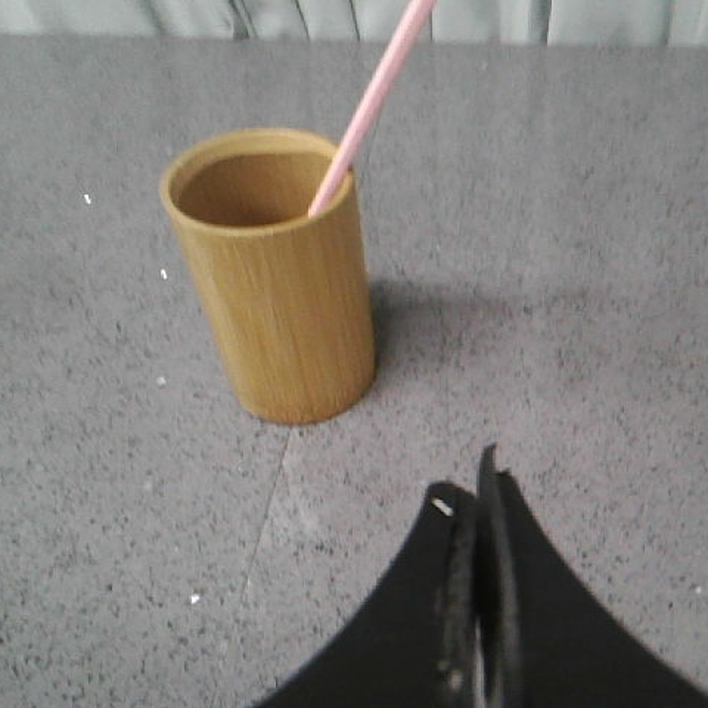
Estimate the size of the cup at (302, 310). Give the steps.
True span ~ 14.6 cm
Endpoints: (236, 132), (340, 411)
Apparent span = sqrt((340 - 236)**2 + (411 - 132)**2) = 298 px
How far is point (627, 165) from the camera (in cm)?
54.5
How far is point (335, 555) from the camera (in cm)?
33.4
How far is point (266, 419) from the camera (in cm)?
38.2
